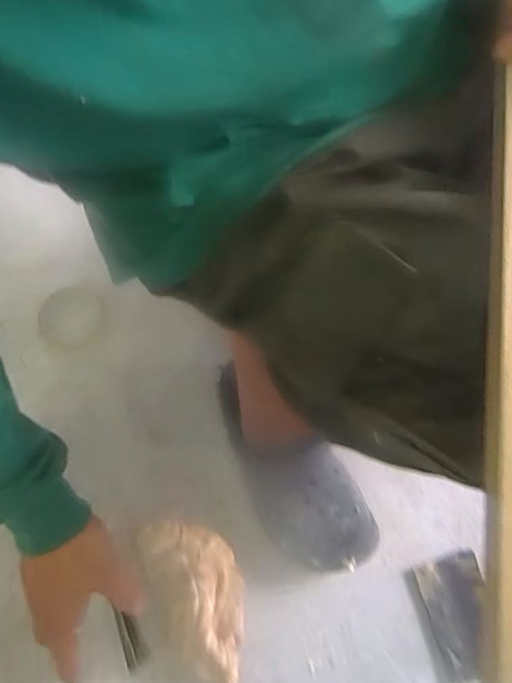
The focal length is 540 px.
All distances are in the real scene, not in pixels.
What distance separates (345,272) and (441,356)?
6.9cm

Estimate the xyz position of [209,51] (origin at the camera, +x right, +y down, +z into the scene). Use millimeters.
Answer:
(-22, -138, 251)

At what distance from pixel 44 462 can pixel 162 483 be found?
0.772ft

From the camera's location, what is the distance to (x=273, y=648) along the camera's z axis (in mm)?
570

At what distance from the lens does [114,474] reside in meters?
0.633

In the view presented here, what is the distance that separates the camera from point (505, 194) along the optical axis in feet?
0.895

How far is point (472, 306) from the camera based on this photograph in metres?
0.282

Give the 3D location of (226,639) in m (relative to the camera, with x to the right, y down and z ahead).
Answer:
(-0.030, 0.301, 0.563)

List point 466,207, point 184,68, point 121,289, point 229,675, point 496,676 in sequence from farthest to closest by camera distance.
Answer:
point 121,289, point 229,675, point 466,207, point 184,68, point 496,676

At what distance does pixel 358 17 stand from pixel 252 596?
0.542m

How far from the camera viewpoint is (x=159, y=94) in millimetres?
251

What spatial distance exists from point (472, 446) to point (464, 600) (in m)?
0.374

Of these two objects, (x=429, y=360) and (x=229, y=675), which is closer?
(x=429, y=360)

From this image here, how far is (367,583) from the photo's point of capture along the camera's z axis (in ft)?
1.941

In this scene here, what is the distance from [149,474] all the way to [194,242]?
0.386 m

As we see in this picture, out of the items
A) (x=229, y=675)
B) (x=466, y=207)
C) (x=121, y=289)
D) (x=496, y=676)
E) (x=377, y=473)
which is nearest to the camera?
(x=496, y=676)

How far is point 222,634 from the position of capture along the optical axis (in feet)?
1.838

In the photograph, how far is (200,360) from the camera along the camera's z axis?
2.202 feet

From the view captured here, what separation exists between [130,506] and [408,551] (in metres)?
0.313

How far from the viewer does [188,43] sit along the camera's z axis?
24.5 cm

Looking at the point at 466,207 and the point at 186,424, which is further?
the point at 186,424

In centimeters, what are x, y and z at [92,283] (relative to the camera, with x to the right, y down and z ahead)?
(-21.1, -7.5, 70.0)

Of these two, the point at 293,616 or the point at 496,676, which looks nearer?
the point at 496,676
